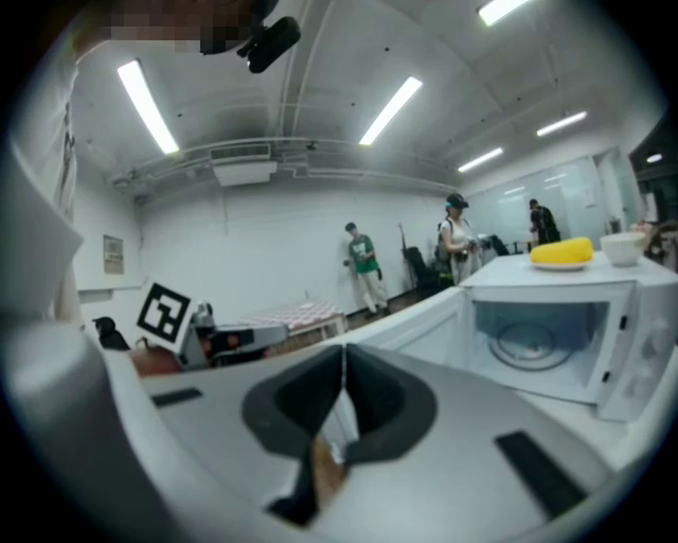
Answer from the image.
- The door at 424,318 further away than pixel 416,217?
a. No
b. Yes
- a
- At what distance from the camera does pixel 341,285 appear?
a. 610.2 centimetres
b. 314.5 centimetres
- b
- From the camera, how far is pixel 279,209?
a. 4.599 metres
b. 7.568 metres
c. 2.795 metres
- c
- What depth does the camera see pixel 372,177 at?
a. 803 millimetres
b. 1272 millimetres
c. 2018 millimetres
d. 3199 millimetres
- d
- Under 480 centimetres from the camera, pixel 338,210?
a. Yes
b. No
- a
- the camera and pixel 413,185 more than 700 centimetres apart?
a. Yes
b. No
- b
